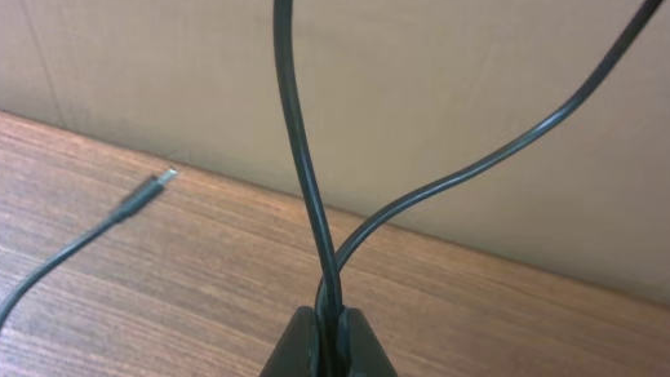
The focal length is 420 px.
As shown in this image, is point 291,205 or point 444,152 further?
point 291,205

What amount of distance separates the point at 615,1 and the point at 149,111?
284mm

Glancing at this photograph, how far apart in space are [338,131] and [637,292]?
26.2 centimetres

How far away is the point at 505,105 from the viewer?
0.762 feet

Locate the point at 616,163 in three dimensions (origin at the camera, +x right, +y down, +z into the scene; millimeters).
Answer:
(165, -15, 244)

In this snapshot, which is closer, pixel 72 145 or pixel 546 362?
pixel 546 362

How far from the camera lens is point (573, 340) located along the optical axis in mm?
294

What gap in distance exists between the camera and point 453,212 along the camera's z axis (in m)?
0.304

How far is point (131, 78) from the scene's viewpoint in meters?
0.276

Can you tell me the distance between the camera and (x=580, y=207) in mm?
275

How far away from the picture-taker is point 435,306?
11.33 inches

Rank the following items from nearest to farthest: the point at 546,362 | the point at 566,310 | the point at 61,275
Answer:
the point at 61,275 → the point at 546,362 → the point at 566,310

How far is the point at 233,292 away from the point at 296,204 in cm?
8.3

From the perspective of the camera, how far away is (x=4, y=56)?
0.286 metres

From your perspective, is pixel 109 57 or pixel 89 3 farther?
pixel 109 57

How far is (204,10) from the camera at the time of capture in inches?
9.01

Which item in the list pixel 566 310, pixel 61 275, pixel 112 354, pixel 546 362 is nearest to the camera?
pixel 112 354

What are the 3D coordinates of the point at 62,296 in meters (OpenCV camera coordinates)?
(-0.157, 0.062, 0.240)

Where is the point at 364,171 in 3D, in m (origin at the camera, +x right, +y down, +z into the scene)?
(0.021, -0.012, 0.293)

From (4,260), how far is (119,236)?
6.2 cm

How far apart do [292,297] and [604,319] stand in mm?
231

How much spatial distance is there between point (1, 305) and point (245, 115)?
176 mm

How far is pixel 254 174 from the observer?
32.1 centimetres
